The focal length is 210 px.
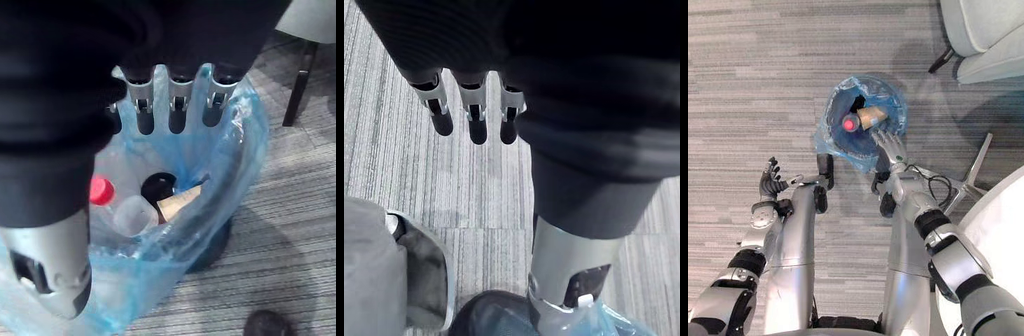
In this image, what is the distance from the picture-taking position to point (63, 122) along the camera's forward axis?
0.064 meters

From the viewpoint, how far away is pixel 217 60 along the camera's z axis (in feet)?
0.208

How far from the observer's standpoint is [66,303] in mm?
107

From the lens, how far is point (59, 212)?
8.5 centimetres

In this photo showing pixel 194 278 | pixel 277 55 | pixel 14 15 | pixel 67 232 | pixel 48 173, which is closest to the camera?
pixel 14 15

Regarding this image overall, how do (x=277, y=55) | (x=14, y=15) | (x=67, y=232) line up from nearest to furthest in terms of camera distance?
1. (x=14, y=15)
2. (x=67, y=232)
3. (x=277, y=55)

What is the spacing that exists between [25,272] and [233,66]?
4.80 inches

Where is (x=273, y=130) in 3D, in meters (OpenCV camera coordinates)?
(0.224, -0.080, 0.464)

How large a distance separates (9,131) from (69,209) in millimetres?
41

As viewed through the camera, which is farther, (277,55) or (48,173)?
(277,55)

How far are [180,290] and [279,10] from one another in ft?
1.339

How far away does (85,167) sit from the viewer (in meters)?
0.081

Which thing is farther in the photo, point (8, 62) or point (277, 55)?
point (277, 55)

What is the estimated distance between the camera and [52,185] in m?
0.075

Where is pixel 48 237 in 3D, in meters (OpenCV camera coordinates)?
(-0.052, 0.030, 0.088)

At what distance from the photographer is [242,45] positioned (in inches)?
2.35

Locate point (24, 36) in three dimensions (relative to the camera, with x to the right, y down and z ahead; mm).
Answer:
(-33, -30, 48)

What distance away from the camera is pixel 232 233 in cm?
39.5

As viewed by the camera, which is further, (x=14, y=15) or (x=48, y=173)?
(x=48, y=173)

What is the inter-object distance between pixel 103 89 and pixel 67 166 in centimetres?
2.9

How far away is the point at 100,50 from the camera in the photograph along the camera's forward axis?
0.200 feet
